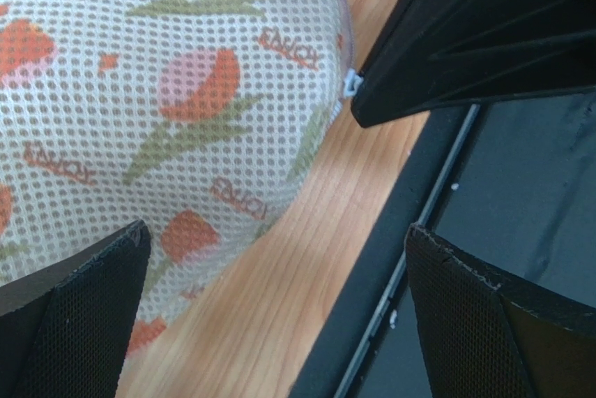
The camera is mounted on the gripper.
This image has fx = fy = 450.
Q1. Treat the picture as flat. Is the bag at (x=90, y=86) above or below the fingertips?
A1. Above

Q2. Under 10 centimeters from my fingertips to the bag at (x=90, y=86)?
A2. Yes

